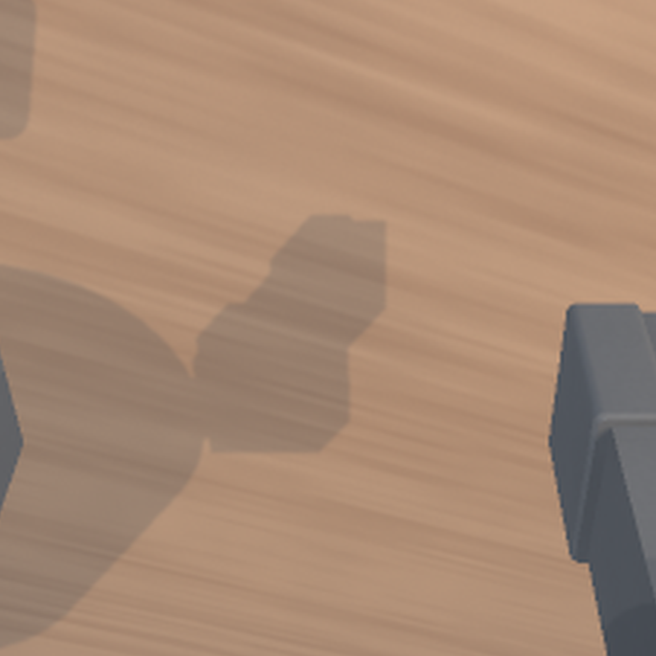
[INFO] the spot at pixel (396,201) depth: 20.9 cm
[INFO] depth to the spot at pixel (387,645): 30.8 cm
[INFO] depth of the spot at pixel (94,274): 22.1 cm
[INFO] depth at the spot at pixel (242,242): 21.5 cm
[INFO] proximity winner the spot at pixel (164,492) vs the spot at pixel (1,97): the spot at pixel (1,97)
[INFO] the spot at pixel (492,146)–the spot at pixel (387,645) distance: 16.2 cm
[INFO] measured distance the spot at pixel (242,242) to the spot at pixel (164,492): 7.8 cm
